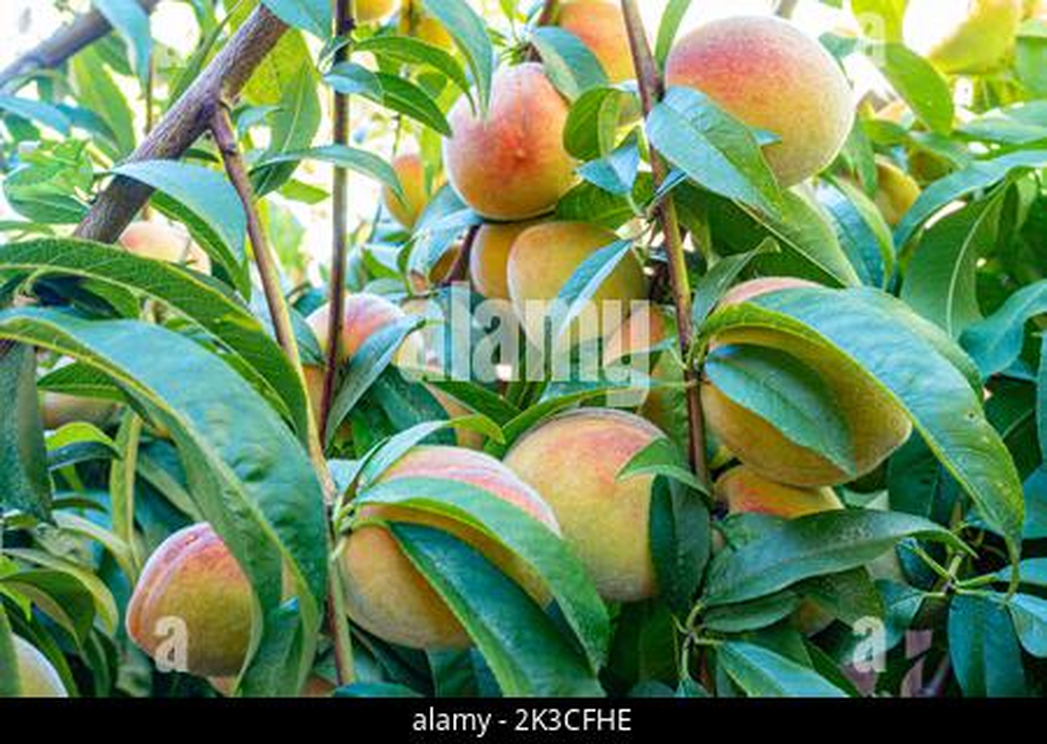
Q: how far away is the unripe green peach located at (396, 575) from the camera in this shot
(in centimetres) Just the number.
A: 55.1
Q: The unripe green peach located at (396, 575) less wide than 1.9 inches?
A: no
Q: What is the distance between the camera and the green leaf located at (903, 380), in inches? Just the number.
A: 22.0
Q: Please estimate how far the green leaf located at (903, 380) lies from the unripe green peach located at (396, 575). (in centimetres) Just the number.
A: 16.1
